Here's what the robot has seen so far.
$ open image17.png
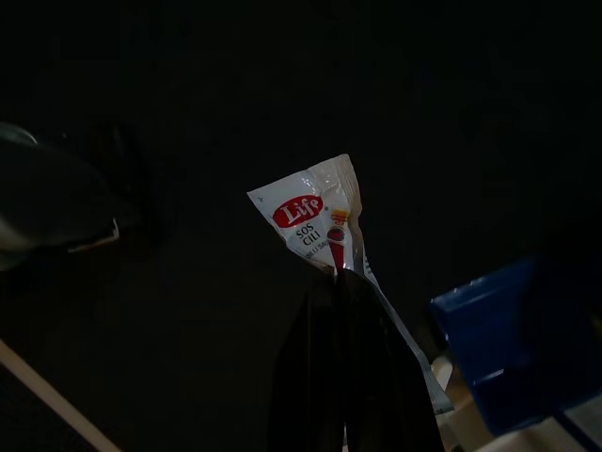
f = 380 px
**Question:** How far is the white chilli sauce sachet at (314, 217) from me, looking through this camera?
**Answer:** roughly 4.6 inches

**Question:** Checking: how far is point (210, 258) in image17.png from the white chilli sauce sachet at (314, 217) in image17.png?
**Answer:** roughly 18.9 inches

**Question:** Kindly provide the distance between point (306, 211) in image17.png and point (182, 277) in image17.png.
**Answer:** roughly 19.7 inches

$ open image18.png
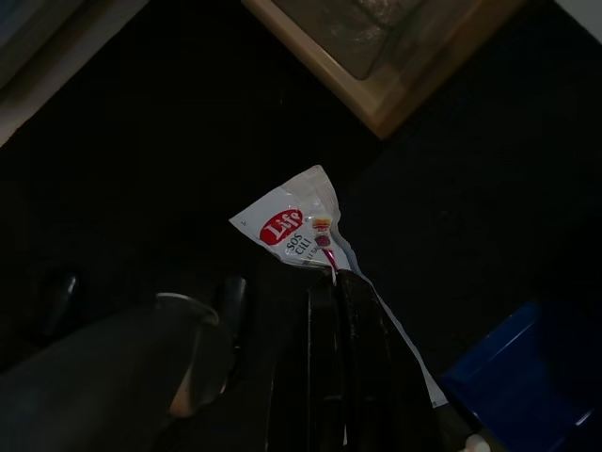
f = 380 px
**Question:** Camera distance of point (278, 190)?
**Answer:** roughly 5.4 inches

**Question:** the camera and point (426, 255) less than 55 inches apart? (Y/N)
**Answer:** Y

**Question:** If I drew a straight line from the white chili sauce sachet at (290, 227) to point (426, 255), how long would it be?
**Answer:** roughly 21.3 inches

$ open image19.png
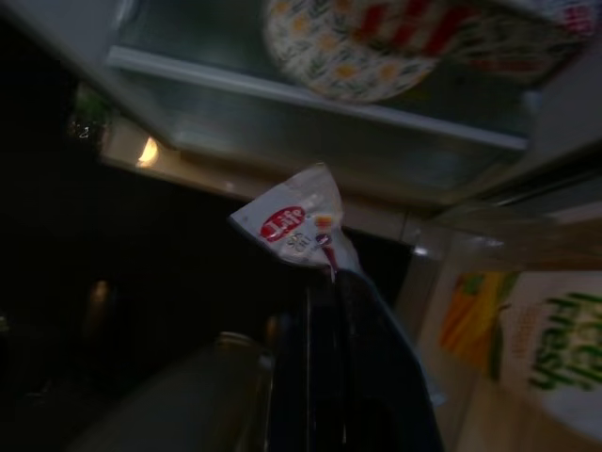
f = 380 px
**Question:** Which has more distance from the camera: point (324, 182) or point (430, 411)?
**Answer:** point (324, 182)

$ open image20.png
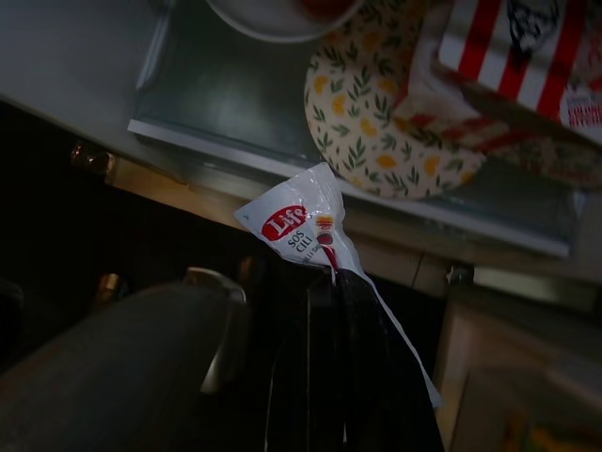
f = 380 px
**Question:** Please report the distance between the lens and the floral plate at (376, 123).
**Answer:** roughly 11.6 inches

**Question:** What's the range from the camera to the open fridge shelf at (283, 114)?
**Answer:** roughly 12.1 inches

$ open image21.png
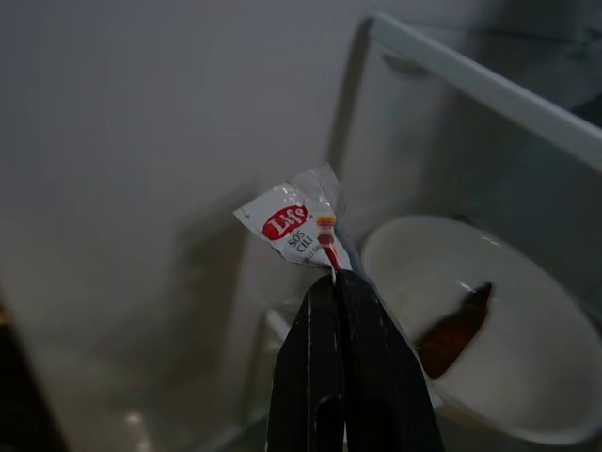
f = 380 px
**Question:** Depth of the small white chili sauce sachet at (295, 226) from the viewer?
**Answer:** roughly 4.8 inches

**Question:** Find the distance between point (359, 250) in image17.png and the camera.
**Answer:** roughly 4.5 inches

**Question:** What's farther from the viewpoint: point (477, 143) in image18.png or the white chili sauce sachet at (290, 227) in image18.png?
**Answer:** point (477, 143) in image18.png

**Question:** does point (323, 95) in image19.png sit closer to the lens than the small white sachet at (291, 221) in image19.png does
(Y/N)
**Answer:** N

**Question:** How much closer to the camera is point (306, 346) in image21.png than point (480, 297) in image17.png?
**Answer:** 20.5 inches

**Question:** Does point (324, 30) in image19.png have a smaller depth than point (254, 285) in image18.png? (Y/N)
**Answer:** Y

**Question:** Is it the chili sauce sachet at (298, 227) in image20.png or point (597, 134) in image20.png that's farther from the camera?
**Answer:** point (597, 134) in image20.png

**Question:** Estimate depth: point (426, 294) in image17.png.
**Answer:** roughly 23.8 inches

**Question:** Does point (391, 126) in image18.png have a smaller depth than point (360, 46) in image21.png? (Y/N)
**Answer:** N

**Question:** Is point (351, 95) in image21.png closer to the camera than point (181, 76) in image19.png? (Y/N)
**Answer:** Y

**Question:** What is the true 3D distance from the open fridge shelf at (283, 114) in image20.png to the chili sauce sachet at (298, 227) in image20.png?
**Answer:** roughly 8.0 inches

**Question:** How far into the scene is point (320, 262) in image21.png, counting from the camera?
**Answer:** roughly 4.6 inches

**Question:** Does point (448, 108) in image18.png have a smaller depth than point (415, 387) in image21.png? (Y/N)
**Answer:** N

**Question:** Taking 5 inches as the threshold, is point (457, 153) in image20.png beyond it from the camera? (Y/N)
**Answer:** Y

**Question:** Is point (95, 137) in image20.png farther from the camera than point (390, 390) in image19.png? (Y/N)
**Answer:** Y

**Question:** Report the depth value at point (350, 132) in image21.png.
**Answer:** roughly 10.1 inches

